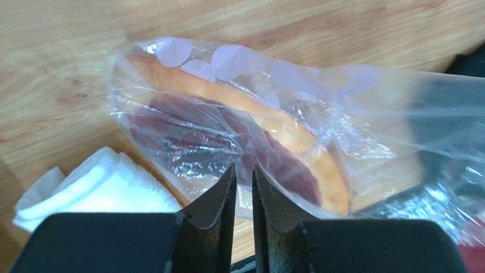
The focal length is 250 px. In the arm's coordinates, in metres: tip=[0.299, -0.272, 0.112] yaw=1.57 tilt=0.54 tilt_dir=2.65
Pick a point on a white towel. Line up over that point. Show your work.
White towel: at (110, 186)
Going straight down, the gripper lands at: (220, 124)
Offset right in the picture ≈ -0.087 m
Offset up in the picture ≈ -0.024 m
Picture right, in the arm's axes = (cos(yaw), sin(yaw)) = (cos(1.57), sin(1.57)) = (0.001, 1.000)
Picture up, in the arm's axes = (-sin(yaw), cos(yaw)) = (-1.000, 0.001)
Move = offset right · picture right + offset up · picture up = -0.087 · (0.001, 1.000) + (-0.024) · (-1.000, 0.001) = (0.024, -0.087) m
Goal = tip + move = (0.299, -0.272) + (0.024, -0.087) = (0.323, -0.359) m
Distance to move = √(0.024² + (-0.087)²) = 0.090 m
Lined up already (within 0.02 m)? 0.090 ≥ 0.02, so no
